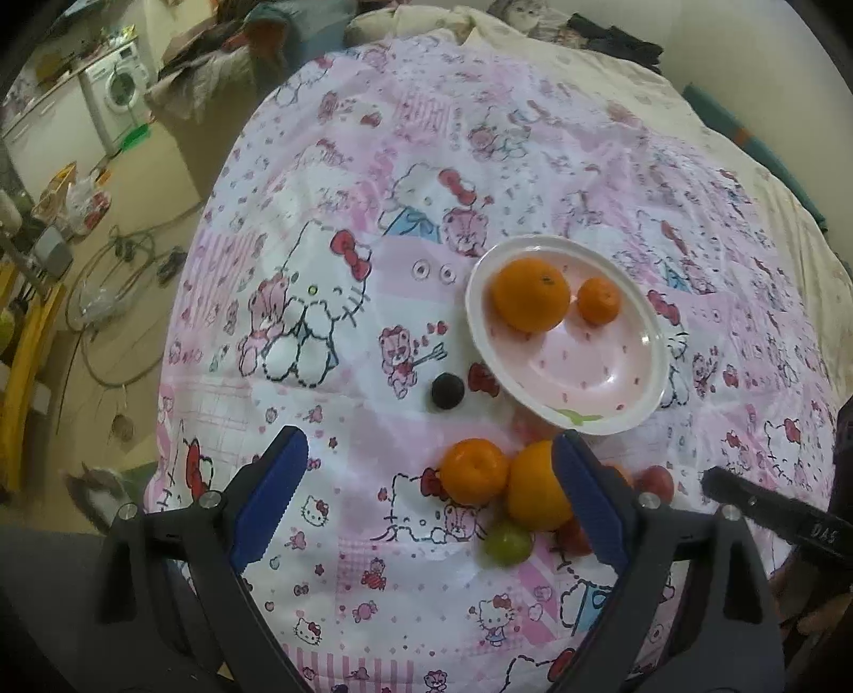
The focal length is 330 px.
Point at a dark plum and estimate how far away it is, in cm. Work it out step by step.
Location: (446, 391)
Edges: (442, 410), (451, 374)
Apparent size = √((451 - 442)² + (410 - 374)²) = 37 px
Real size ≈ 2.6 cm
Distance = focal length · real size / apparent size = 330 · 2.6 / 37 = 23.2 cm
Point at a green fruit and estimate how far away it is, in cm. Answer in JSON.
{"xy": [507, 542], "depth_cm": 17.3}
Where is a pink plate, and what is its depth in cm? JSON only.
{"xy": [613, 368], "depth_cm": 26.4}
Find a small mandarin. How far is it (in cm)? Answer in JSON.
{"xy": [600, 301], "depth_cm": 26.6}
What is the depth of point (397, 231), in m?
0.28
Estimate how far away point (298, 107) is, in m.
0.31
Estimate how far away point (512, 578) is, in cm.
17.2
